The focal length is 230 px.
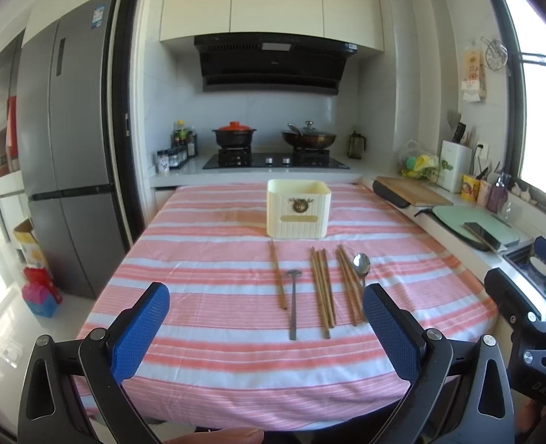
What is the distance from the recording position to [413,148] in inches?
40.11

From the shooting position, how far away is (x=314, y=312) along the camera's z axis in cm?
37.0

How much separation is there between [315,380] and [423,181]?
1103 mm

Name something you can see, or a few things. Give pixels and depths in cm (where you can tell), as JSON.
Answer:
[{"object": "small dark spoon", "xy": [293, 300], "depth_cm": 39.5}, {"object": "pink-striped tablecloth", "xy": [207, 267], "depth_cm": 47.8}, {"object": "shiny metal spoon", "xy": [362, 264], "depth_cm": 47.3}, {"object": "fridge", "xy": [66, 152]}, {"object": "cream utensil holder", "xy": [299, 208], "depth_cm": 56.2}]

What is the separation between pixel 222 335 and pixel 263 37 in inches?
49.75

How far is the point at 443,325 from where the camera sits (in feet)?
1.003

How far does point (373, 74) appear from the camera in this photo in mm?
1130

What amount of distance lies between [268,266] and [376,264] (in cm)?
25.4

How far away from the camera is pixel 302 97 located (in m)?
1.383

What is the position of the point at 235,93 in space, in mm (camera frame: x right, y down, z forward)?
(-238, -847, 1330)

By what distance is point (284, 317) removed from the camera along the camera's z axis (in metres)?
0.360

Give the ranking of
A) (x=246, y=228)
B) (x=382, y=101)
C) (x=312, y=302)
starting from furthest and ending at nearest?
(x=382, y=101) > (x=246, y=228) > (x=312, y=302)

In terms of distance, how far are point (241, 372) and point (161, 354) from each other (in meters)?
0.121

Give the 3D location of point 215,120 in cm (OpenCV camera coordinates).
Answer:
(-38.1, -67.3, 139.0)

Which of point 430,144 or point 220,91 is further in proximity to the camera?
point 220,91

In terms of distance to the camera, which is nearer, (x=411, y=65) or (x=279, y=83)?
(x=411, y=65)

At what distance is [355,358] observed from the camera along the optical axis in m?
0.276

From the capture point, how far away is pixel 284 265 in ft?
1.626
